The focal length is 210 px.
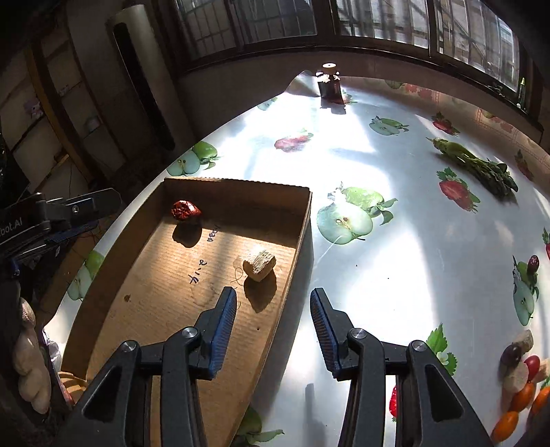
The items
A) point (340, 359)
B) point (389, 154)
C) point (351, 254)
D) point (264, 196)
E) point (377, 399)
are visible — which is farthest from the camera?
point (389, 154)

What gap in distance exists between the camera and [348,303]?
0.161 m

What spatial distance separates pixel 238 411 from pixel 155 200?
25.1cm

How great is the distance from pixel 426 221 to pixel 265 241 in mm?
183

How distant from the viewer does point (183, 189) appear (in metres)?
0.250

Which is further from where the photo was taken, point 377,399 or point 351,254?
point 351,254

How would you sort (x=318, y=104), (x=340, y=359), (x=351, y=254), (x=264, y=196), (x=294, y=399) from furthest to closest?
1. (x=318, y=104)
2. (x=264, y=196)
3. (x=351, y=254)
4. (x=294, y=399)
5. (x=340, y=359)

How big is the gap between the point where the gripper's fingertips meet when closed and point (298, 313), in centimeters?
4.9

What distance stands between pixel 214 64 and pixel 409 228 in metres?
1.708

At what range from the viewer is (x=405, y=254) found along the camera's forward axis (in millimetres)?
175

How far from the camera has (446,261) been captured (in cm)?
15.8

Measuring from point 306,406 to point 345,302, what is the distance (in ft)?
0.301

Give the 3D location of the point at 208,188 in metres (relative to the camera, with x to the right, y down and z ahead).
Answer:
(-0.076, -0.058, 0.239)

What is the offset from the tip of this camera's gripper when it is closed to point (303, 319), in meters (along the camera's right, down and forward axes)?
(0.025, 0.030, 0.032)

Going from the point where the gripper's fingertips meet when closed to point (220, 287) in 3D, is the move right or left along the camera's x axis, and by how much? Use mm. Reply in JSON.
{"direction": "left", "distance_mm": 49}

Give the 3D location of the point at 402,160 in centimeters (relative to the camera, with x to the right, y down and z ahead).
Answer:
(19.4, -11.5, 25.6)

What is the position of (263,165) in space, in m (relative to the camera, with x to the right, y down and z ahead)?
(-0.012, -0.104, 0.295)

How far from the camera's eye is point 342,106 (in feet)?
1.316

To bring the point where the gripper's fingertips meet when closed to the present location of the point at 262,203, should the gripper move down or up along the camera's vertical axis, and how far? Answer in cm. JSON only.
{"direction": "up", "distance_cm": 7.4}

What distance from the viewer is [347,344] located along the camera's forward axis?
72 millimetres

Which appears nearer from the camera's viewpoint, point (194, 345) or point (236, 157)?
point (194, 345)

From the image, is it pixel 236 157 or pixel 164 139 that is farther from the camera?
pixel 164 139

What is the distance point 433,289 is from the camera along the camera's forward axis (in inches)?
5.80

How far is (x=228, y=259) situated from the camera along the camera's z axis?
205mm

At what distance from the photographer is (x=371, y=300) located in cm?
15.8

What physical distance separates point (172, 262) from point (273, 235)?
115mm
